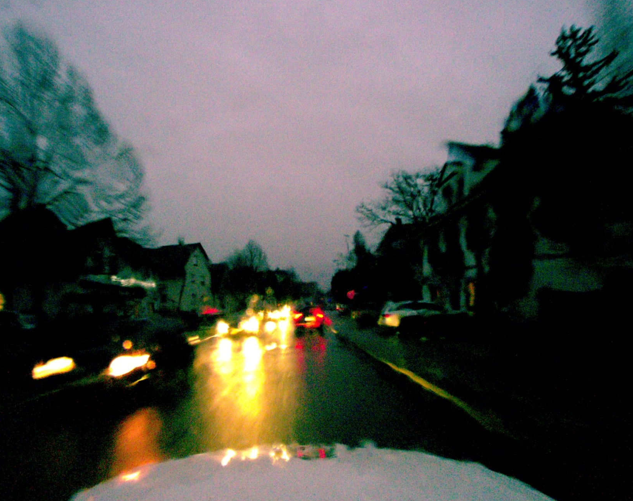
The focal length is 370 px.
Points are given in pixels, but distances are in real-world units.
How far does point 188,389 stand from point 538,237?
15937 mm

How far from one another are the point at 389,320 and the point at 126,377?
1375 centimetres

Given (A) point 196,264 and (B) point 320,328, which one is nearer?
(B) point 320,328

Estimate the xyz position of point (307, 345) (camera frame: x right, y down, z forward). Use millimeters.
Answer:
(-541, 5229, 20535)

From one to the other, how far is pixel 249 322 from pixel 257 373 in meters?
12.9

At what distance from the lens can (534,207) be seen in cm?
1692

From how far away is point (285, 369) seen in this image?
8779 mm

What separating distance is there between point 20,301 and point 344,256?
2646 cm

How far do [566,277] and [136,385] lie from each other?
17272 millimetres

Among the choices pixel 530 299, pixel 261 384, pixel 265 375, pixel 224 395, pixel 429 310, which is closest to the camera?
pixel 224 395

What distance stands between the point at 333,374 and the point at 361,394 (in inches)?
71.8

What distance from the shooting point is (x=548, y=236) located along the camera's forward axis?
16725 millimetres

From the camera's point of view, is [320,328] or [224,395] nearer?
[224,395]

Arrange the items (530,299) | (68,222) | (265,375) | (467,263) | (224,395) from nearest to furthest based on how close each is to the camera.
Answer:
(224,395), (265,375), (68,222), (530,299), (467,263)

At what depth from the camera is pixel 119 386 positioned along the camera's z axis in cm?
639

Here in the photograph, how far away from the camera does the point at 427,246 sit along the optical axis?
26.9 metres

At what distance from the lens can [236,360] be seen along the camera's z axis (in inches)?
412

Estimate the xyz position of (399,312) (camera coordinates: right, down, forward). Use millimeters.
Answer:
(4031, 2993, 18215)

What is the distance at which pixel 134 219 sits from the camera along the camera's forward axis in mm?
12764

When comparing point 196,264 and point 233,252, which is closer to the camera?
point 233,252

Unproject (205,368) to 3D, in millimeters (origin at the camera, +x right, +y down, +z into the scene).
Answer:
(-2881, 3010, 9282)

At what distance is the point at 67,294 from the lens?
2426 cm

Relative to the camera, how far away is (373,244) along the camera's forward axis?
1420 inches
